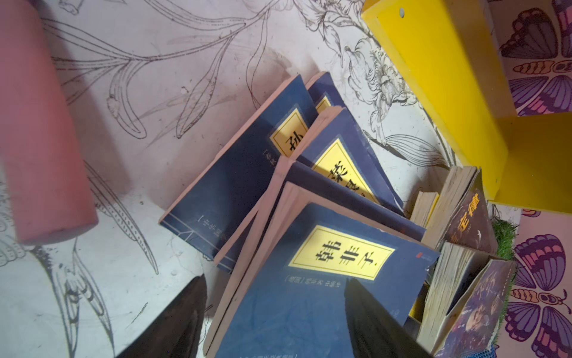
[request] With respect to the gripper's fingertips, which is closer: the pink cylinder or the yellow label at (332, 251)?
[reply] yellow label
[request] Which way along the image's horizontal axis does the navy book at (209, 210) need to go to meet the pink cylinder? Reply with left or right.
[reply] left
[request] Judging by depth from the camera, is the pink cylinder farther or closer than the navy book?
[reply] closer
